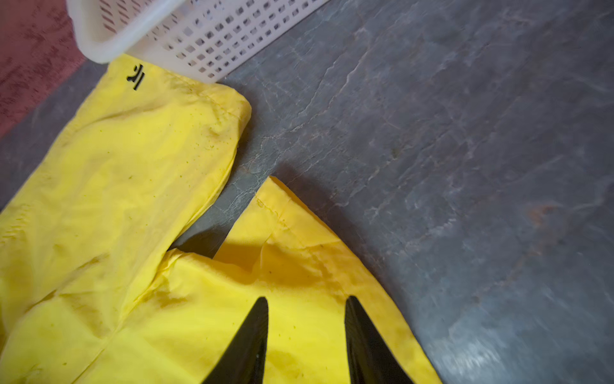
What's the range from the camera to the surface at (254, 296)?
Close to 17.4 centimetres.
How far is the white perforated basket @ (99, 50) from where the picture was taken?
Somewhere near 15.6 centimetres.
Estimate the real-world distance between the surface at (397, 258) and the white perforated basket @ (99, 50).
It's about 26.4 centimetres.
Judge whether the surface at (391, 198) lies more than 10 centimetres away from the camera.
Yes
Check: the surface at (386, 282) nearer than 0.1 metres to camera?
No
